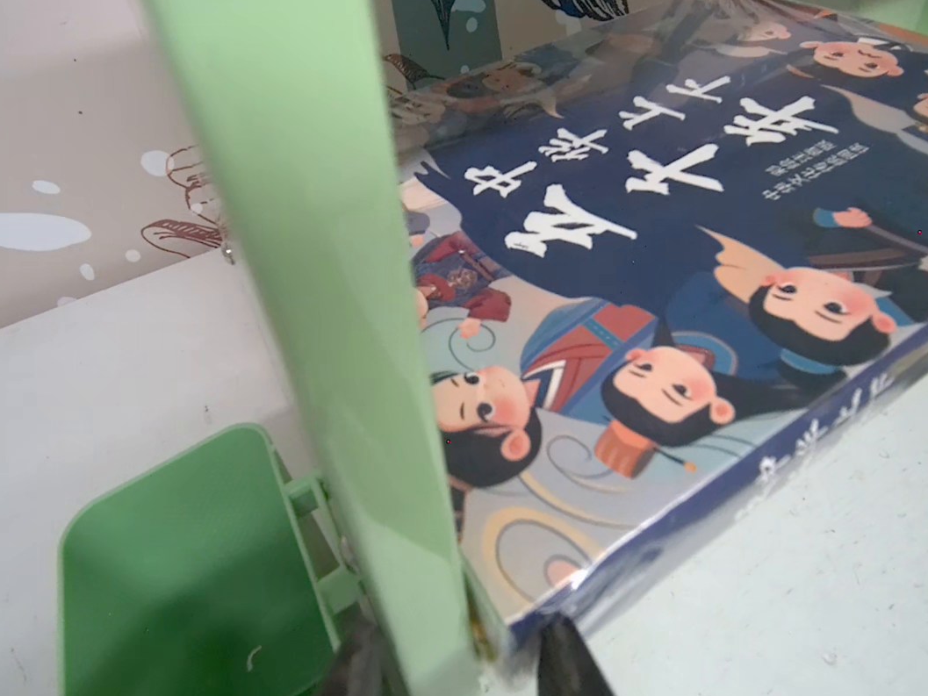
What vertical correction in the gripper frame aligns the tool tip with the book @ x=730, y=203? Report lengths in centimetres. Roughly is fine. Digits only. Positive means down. -4
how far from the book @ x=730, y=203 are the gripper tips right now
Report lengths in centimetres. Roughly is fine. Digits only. 12
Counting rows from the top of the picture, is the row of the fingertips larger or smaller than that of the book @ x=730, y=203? larger
